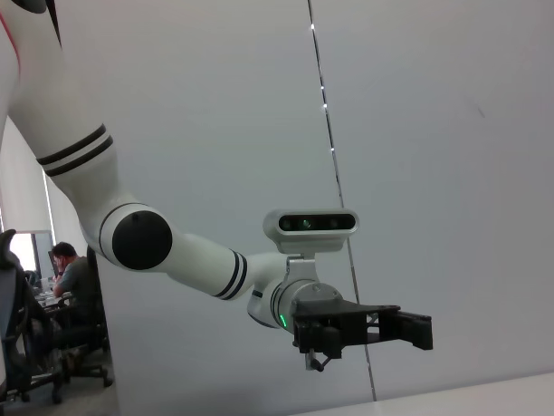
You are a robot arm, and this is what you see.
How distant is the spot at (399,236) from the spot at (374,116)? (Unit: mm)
192 millimeters
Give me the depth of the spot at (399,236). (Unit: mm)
859 millimeters
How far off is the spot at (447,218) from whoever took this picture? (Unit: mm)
861 millimeters
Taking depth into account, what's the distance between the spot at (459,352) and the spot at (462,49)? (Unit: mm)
473 millimeters
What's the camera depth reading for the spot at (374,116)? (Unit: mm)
859 millimeters
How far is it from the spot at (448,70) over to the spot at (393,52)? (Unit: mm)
91 millimeters
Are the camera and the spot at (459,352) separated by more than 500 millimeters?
yes
